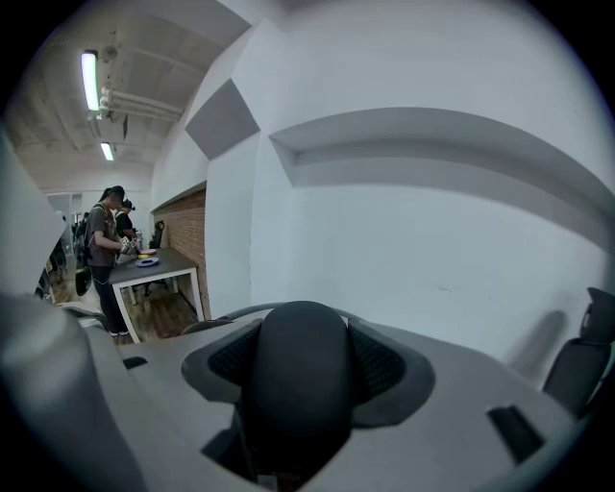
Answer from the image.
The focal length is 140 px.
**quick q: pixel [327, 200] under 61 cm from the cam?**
Yes.

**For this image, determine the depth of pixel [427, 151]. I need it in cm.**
30.3

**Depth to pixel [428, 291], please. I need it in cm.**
35.4

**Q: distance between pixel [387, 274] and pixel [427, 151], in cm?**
39.4

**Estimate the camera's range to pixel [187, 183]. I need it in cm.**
88.3

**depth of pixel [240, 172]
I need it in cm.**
43.3

